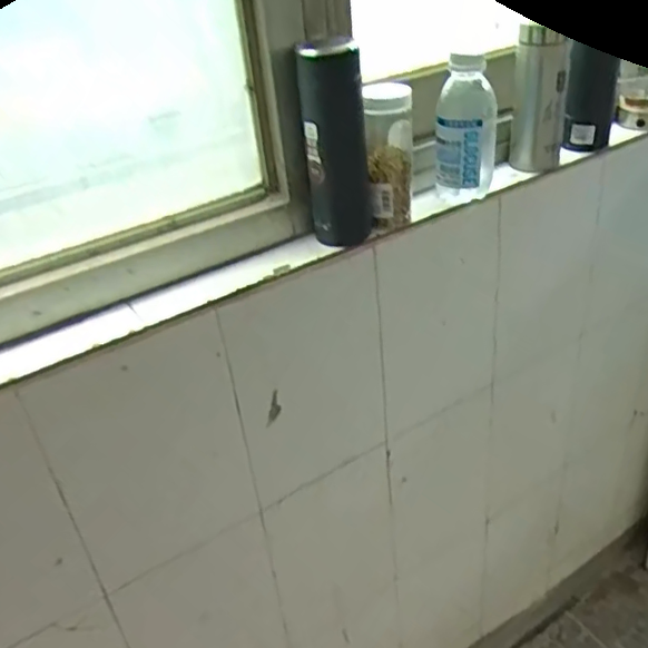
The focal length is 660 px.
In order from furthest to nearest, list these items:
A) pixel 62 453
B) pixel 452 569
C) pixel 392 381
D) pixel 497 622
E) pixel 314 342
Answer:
1. pixel 497 622
2. pixel 452 569
3. pixel 392 381
4. pixel 314 342
5. pixel 62 453

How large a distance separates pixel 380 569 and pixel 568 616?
759 mm

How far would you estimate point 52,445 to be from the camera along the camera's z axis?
0.644 meters

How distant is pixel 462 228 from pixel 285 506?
422 millimetres

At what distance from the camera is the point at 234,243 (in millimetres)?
741

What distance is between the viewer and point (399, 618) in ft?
3.749

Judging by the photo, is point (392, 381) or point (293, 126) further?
point (392, 381)

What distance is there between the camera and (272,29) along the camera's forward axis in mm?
649

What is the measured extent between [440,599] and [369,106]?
91.2 centimetres

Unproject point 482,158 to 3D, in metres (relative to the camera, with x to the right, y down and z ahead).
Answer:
(0.190, -0.198, 0.788)

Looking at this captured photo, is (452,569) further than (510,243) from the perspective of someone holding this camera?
Yes

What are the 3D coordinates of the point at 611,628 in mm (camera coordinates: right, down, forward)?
(664, 703, 1518)

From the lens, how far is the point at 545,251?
94.2 centimetres

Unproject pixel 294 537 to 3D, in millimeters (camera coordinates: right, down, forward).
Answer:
(-40, 290, 896)

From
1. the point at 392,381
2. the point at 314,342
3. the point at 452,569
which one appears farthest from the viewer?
the point at 452,569

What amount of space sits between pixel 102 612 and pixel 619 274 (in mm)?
918

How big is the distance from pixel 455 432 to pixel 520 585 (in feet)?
1.932

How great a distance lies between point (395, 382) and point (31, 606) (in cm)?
50.1

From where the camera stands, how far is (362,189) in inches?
28.75

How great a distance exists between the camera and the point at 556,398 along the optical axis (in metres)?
1.159

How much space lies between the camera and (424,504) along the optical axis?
104.9cm

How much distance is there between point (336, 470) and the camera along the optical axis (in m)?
0.887

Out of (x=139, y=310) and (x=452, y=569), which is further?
(x=452, y=569)
